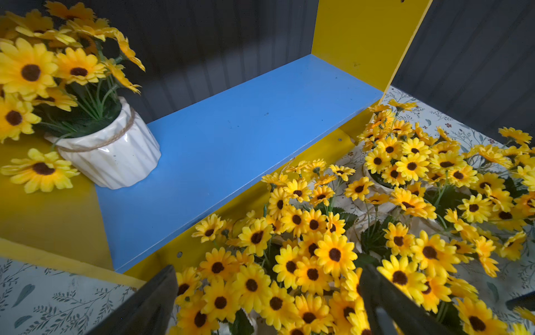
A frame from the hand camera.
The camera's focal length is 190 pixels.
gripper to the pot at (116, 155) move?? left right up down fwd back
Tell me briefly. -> Estimate: 17.3 centimeters left, 0.3 centimeters up and 13.5 centimeters forward.
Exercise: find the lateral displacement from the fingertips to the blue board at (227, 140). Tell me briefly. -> I'd say 6.3 centimeters left.
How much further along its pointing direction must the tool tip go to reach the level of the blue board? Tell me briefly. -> 22.3 centimeters ahead.
